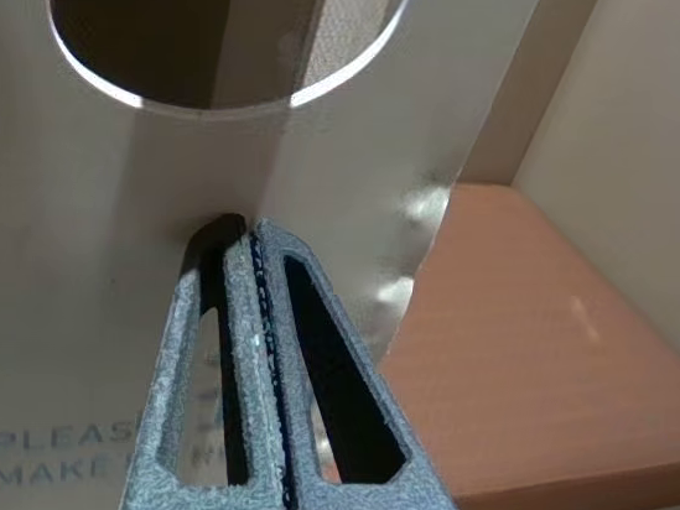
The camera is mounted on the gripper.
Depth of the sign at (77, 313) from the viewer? 5.9 in
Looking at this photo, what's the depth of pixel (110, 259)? 5.8 in
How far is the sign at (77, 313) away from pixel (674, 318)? 33.8 in
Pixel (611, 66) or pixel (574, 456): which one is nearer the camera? pixel (574, 456)
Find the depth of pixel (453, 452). 26.8 in
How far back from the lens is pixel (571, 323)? 34.9 in
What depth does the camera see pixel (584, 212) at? 39.8 in
